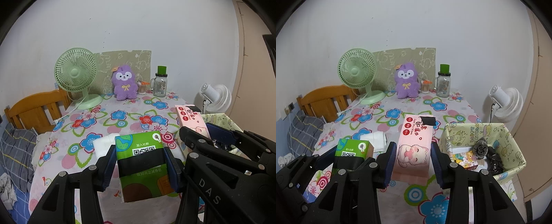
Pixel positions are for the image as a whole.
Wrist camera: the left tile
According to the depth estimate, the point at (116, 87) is 574 millimetres from the camera.
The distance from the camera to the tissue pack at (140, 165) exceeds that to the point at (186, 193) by 46 millimetres.
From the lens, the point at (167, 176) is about 91 millimetres away.
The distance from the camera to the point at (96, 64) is 413 millimetres.
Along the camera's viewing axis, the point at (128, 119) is 440 millimetres out.
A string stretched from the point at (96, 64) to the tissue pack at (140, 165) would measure 481 millimetres.
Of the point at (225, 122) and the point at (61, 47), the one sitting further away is the point at (61, 47).
